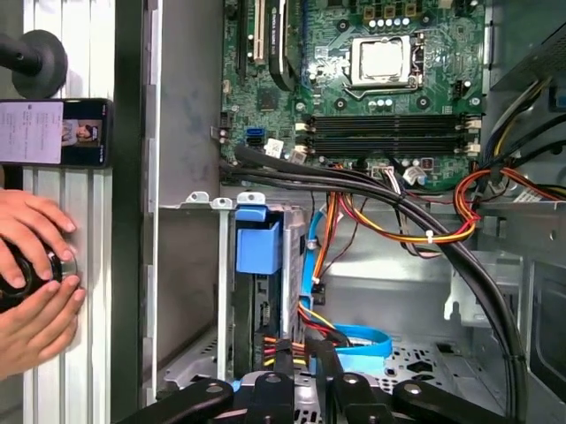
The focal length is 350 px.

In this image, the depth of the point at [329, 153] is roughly 33.5 centimeters.
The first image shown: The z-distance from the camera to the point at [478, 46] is 31.2 centimeters.
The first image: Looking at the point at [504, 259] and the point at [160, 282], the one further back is the point at [504, 259].
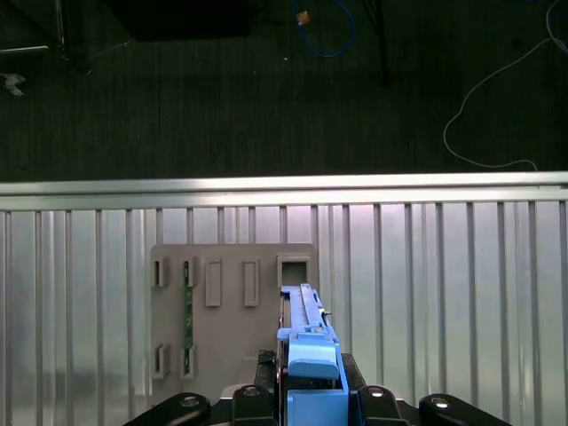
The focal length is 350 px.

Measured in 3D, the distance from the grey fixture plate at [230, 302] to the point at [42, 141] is 122.5 centimeters.
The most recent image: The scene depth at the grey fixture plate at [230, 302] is 43.4 centimeters.
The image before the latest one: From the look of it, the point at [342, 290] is 35.6 centimeters from the camera.
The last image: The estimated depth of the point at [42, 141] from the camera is 126.7 centimeters.
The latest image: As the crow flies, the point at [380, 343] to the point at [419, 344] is 4.9 centimeters.
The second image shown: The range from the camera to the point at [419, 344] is 44.5 centimeters.
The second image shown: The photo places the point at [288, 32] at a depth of 127.1 centimeters.
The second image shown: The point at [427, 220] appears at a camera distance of 44.7 centimeters.
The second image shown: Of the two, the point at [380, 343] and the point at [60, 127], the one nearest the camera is the point at [380, 343].
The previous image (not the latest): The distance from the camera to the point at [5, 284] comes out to 37.9 centimeters.
